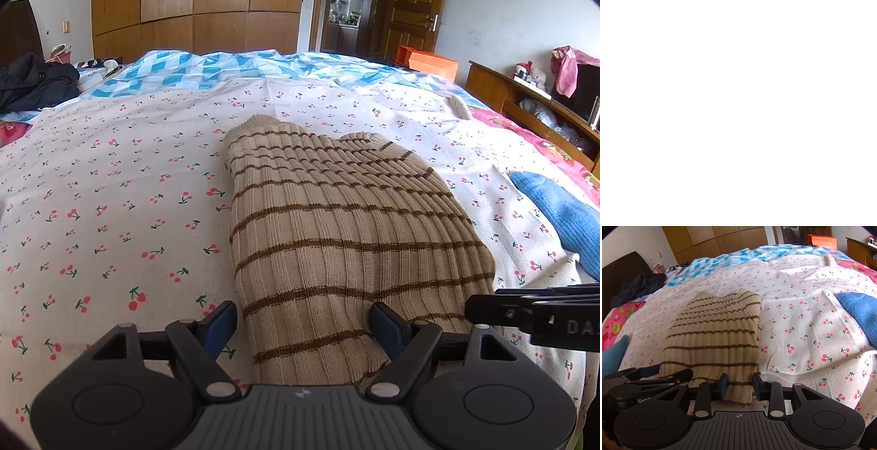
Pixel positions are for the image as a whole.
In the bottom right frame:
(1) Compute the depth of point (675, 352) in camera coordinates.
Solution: 7.6 inches
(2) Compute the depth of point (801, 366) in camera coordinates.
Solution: 7.3 inches
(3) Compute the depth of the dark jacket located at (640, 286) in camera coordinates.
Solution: 26.7 inches
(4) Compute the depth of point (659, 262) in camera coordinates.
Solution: 56.0 inches
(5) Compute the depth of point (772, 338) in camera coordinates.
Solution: 8.9 inches
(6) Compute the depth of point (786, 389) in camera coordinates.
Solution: 3.5 inches
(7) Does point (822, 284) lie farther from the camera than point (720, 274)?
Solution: no
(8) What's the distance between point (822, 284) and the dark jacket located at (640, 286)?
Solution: 43.7 inches
